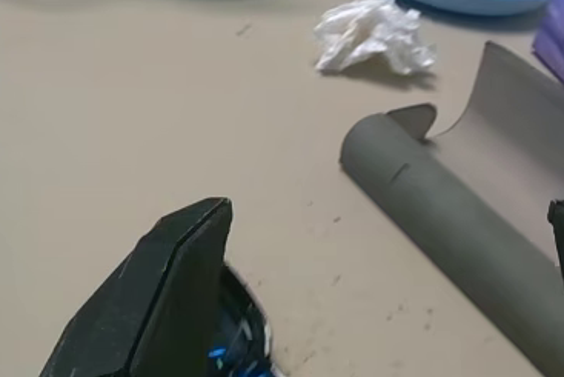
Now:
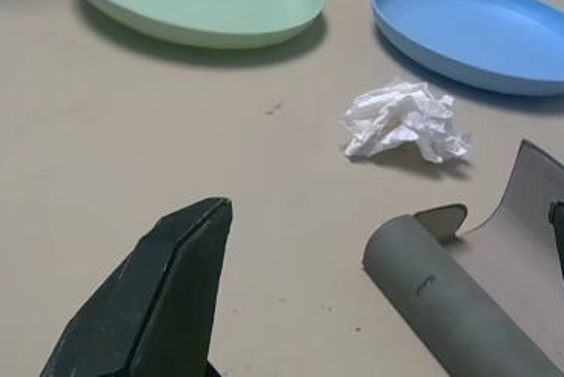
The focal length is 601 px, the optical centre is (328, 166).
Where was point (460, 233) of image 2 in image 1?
[431, 135]
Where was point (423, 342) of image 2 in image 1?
[399, 228]
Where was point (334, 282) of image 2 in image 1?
[312, 180]
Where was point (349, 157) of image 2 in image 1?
[321, 71]
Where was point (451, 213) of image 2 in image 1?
[421, 113]
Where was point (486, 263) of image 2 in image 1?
[455, 161]
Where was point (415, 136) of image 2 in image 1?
[384, 47]
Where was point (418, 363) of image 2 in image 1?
[396, 247]
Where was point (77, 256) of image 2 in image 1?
[62, 163]
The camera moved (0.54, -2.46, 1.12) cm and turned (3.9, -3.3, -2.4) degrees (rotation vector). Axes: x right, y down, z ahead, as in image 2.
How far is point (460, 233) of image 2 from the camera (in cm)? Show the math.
Match in image 1: (431, 135)
Lens distortion: small
Corrected for the turn = (431, 135) rotated by (-3.9, 3.3, 2.4) degrees = (467, 181)
Shift in y = 181 - 233 = -52 px
Pixels from centre = 181 - 166 = 15 px
Depth = (focal length * move down - pixels from centre * move ahead) / shift = (601 * (-2.46) - 15 * 1.12) / (-52) = (-1478.46 - 16.8) / (-52) = -1495.26 / (-52) = 28.8 cm
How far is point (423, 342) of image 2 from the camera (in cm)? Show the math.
Match in image 1: (399, 228)
Lens distortion: small
Corrected for the turn = (399, 228) rotated by (-3.9, 3.3, 2.4) degrees = (432, 274)
Shift in y = 274 - 342 = -68 px
Pixels from centre = 274 - 166 = 108 px
Depth = (focal length * move down - pixels from centre * move ahead) / shift = (601 * (-2.46) - 108 * 1.12) / (-68) = (-1478.46 - 120.96) / (-68) = -1599.42 / (-68) = 23.5 cm
